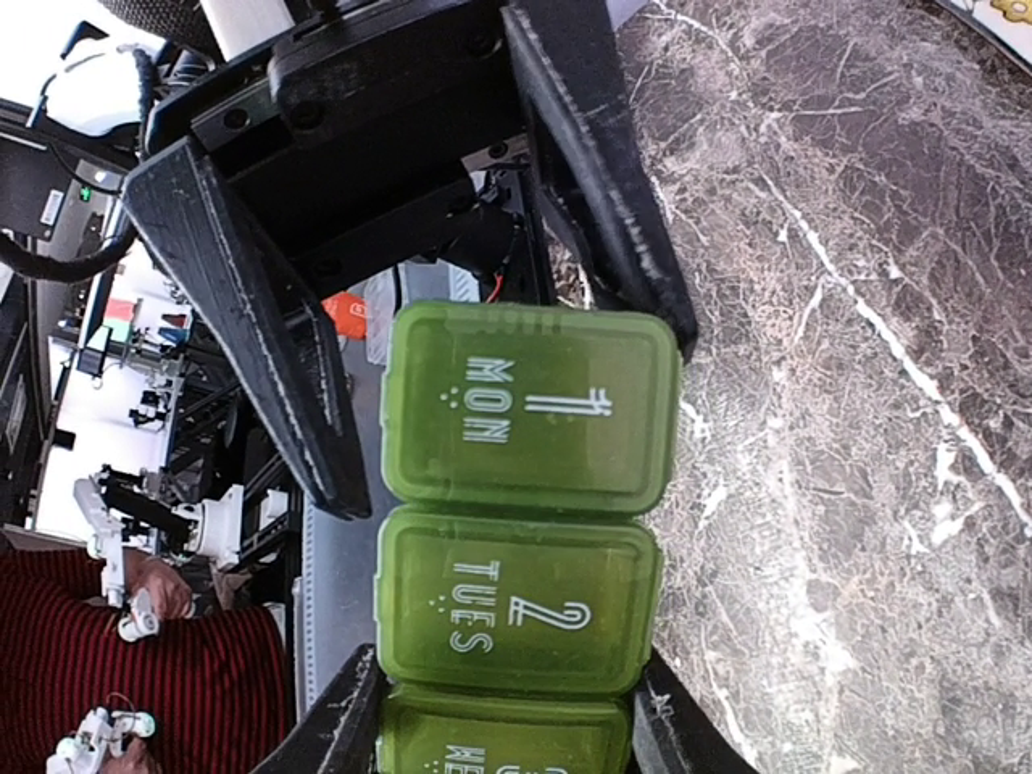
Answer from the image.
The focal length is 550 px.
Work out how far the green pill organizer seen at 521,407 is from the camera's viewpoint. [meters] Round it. Around 0.07 meters.
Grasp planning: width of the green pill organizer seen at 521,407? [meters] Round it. It measures about 0.03 meters.
